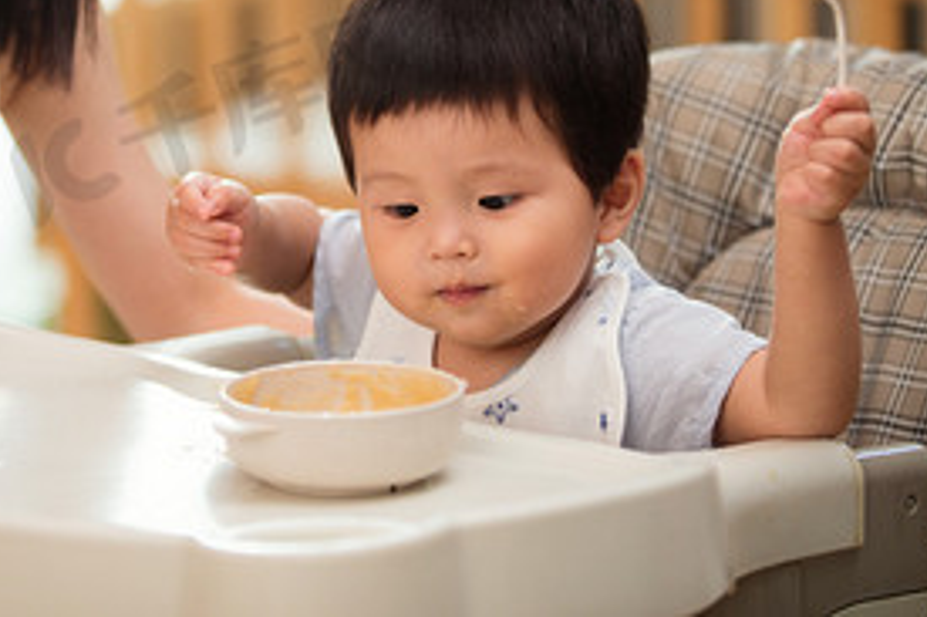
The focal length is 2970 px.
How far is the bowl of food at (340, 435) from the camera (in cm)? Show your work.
Endpoints: (215, 428), (461, 428)
Physical span ≈ 10.1 cm
Apparent span = 461 − 215 = 246 px
Depth = focal length × physical span / apparent span = 2970 × 10.1 / 246 = 121.9 cm
